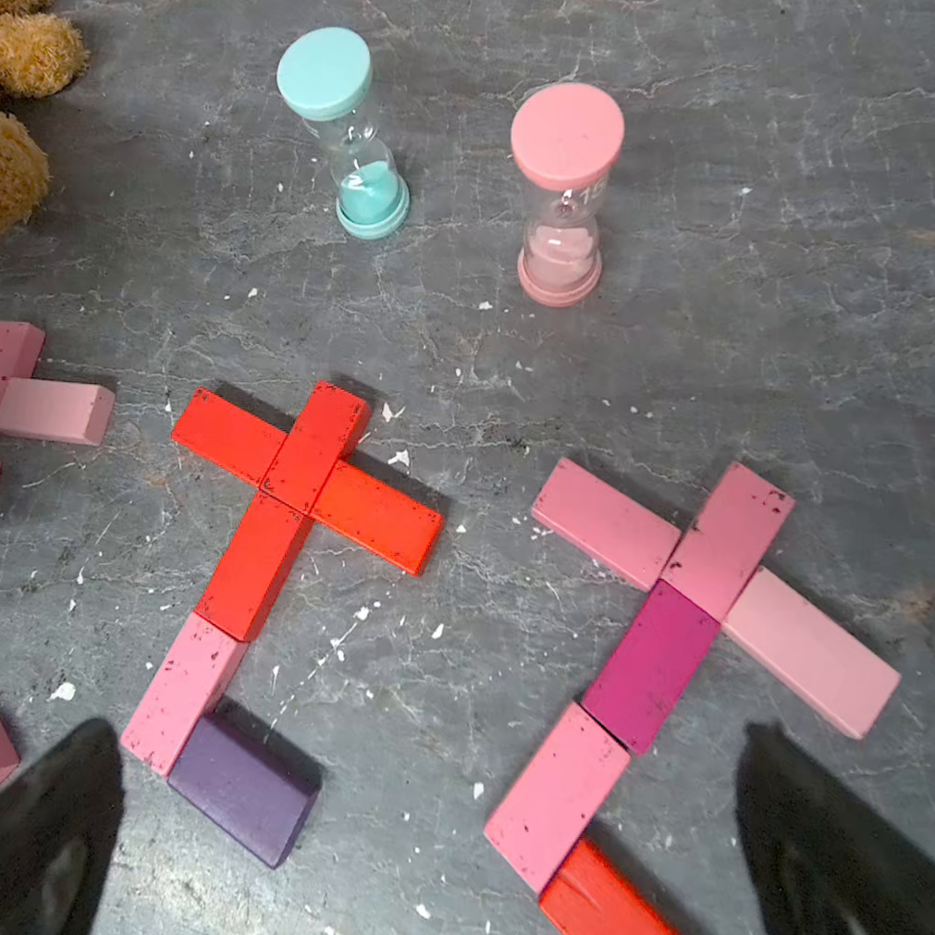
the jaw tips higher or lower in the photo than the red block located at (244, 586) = lower
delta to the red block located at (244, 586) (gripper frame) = 4 in left, 5 in down, 6 in forward
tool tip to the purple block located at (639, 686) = 7 in
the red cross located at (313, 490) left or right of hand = left
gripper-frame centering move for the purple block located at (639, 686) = 3 in right, 5 in down
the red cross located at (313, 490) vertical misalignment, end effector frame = 3 in down
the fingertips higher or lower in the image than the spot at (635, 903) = higher
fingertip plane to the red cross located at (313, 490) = 7 in
